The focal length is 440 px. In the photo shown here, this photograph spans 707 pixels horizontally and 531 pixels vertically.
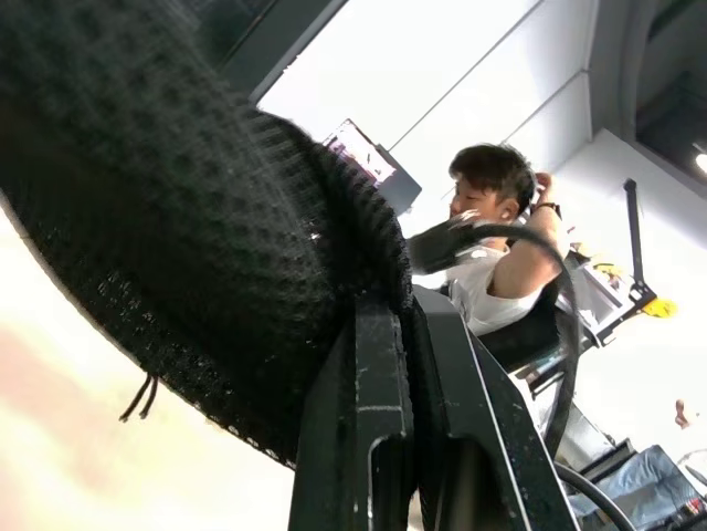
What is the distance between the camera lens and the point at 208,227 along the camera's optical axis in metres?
0.07

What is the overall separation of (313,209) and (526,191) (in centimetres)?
98.6

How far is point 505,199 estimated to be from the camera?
989mm

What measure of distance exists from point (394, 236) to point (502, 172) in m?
0.98

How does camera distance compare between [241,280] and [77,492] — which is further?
[77,492]

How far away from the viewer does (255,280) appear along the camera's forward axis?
7.8cm

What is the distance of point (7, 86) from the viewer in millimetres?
75

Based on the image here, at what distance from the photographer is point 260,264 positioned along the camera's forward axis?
0.08m

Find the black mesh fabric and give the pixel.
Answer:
(165, 221)

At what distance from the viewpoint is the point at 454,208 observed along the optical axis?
3.447 feet

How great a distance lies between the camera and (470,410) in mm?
60

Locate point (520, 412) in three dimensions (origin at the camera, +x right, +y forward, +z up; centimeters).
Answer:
(2.4, 6.3, -2.1)

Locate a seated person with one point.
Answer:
(496,242)

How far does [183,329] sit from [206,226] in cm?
3.0

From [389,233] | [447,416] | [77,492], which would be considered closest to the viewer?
[447,416]

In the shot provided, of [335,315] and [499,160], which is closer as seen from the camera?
[335,315]

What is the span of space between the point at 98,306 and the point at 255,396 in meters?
0.04

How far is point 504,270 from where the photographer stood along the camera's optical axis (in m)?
0.94

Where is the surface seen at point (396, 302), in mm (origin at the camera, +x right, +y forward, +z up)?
(8, 82, -7)
